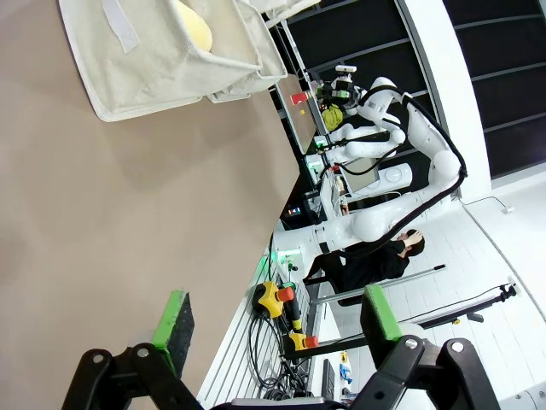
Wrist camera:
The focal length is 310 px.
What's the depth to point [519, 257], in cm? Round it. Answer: Roughly 257 cm from the viewpoint.
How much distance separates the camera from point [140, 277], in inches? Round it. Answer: Point [140, 277] sits about 12 in away.
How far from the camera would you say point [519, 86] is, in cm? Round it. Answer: I'd say 335 cm.
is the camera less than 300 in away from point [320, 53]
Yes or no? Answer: yes
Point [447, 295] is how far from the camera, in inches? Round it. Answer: That's 107 in.
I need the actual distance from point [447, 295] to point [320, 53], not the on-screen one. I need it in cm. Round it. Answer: About 383 cm apart.
